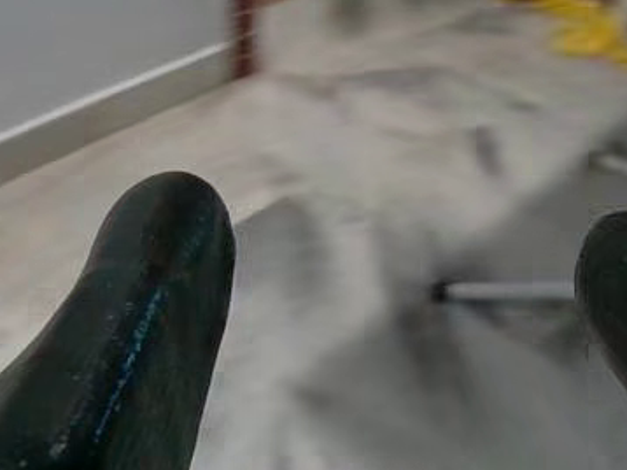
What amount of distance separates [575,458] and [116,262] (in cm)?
93.4

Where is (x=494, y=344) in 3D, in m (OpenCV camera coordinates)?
(0.258, 0.156, 0.998)

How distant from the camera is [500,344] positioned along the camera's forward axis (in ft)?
3.275

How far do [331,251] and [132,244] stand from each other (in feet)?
3.354

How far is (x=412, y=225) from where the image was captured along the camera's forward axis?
3.794 feet

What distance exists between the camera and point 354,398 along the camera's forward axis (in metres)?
0.933

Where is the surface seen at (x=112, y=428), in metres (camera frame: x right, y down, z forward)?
(-0.017, 0.016, 0.062)

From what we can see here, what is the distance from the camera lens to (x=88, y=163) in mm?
1215

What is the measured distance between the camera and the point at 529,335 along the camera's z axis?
101.0cm

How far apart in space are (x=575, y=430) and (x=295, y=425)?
1.207 ft

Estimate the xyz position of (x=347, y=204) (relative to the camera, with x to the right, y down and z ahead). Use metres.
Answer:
(0.058, -0.052, 1.183)

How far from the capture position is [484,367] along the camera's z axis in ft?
3.189

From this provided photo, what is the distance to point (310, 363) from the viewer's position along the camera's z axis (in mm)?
964

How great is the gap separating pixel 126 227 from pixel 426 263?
103.2 centimetres

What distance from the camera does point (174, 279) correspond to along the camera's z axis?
7.7 centimetres

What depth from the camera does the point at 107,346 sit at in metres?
0.066
